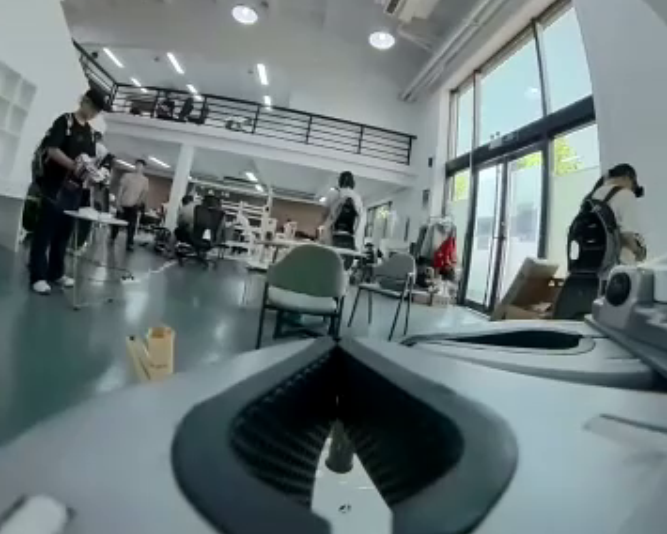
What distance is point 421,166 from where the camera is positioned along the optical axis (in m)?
5.969

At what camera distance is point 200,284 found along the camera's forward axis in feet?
11.158

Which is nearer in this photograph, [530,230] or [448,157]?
[530,230]

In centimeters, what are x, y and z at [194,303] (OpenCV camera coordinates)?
(-133.1, 39.2, 263.7)

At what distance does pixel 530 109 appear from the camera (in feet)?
10.250

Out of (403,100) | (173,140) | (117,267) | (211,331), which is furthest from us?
(403,100)

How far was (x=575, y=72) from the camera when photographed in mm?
2276

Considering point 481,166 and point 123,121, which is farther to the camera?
point 123,121

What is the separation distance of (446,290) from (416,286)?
0.504m

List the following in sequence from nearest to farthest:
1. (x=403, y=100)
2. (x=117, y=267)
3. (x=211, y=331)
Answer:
(x=211, y=331) < (x=117, y=267) < (x=403, y=100)

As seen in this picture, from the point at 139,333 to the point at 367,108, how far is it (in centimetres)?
653.2

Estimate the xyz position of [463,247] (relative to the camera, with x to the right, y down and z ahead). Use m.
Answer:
(2.253, -0.280, 4.705)

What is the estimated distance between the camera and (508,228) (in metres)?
3.716

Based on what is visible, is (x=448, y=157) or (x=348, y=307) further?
(x=448, y=157)

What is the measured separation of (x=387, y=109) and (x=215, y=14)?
16.848 feet

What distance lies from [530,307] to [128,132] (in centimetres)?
770.5

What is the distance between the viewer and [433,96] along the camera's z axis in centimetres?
548.7

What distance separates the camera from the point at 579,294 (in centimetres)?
139.1

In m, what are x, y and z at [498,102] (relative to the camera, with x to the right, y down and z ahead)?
(2.831, -2.632, 3.804)

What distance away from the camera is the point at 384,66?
5.856m

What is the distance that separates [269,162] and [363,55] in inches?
143.25

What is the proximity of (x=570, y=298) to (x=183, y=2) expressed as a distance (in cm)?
916.9

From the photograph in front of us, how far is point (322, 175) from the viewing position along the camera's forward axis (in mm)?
6711
